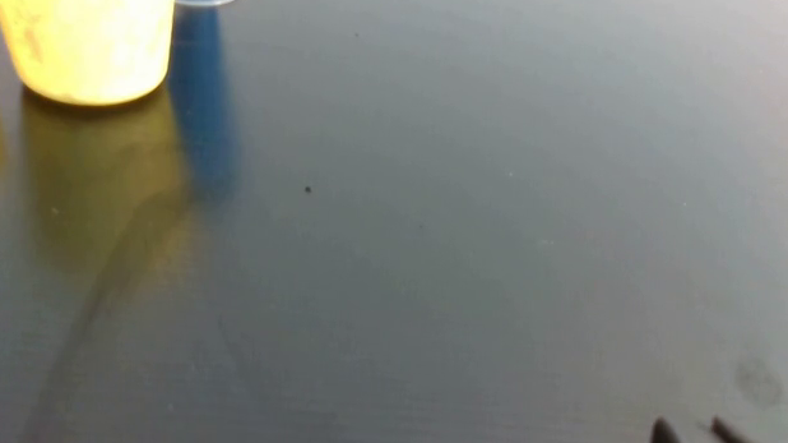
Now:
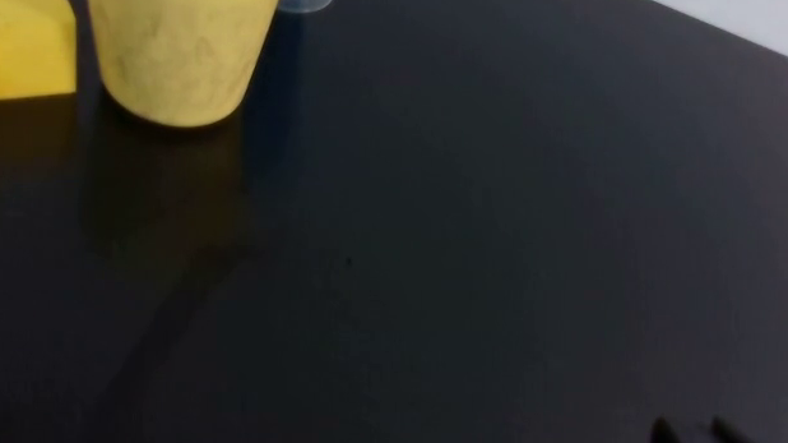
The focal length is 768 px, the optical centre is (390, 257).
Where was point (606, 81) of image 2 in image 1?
[529, 18]
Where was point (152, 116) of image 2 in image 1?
[76, 96]
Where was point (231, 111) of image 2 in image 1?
[158, 82]
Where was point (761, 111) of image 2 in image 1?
[686, 22]
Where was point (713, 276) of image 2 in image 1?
[685, 148]
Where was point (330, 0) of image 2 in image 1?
out of view
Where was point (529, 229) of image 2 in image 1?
[489, 135]
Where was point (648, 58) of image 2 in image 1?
out of view
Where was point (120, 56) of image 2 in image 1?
[29, 30]
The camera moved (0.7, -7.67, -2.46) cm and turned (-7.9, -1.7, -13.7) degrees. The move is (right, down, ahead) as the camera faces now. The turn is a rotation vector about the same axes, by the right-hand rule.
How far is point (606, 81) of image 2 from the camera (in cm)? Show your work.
In image 1: (529, 18)
Lens distortion: small
Corrected for the turn = (529, 18) rotated by (7.9, 1.7, 13.7) degrees = (629, -59)
Disparity in y = -59 - 81 = -140 px
Pixels from centre = -59 - 257 = -316 px
Depth = (focal length · move down - pixels from centre · move ahead) / disparity = (768 · (-7.67) - (-316) · (-2.46)) / (-140) = (-5890.56 - 777.36) / (-140) = -6667.92 / (-140) = 47.6 cm
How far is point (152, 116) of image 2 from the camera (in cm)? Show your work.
In image 1: (76, 96)
Lens distortion: small
Corrected for the turn = (76, 96) rotated by (7.9, 1.7, 13.7) degrees = (150, -86)
Disparity in y = -86 - 116 = -202 px
Pixels from centre = -86 - 257 = -343 px
Depth = (focal length · move down - pixels from centre · move ahead) / disparity = (768 · (-7.67) - (-343) · (-2.46)) / (-202) = (-5890.56 - 843.78) / (-202) = -6734.34 / (-202) = 33.3 cm
